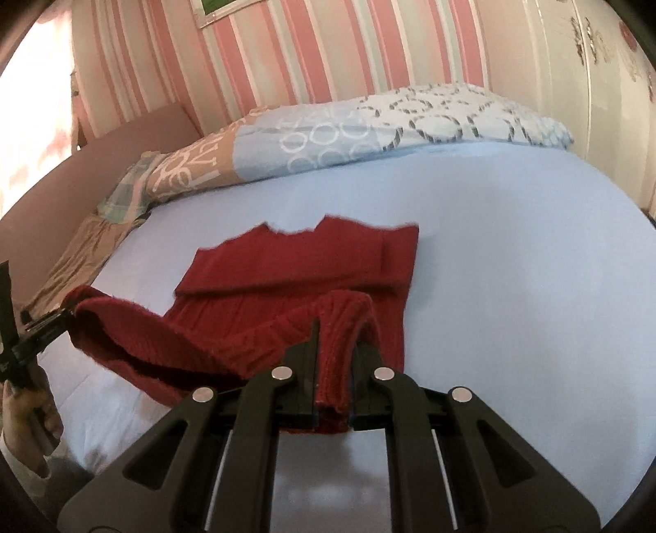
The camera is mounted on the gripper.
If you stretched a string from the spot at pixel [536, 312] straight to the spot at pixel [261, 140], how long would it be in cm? approx. 89.9 cm
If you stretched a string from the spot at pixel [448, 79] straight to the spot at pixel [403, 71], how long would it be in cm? approx. 30.7 cm
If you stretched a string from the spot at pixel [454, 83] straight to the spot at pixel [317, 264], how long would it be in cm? approx. 154.3 cm
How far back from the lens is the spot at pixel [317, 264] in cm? approx. 40.6 cm
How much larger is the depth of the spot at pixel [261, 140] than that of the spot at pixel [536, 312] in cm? approx. 54.7 cm
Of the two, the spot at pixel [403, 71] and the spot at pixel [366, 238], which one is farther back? the spot at pixel [403, 71]
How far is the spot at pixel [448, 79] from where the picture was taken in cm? approx. 119.5 cm
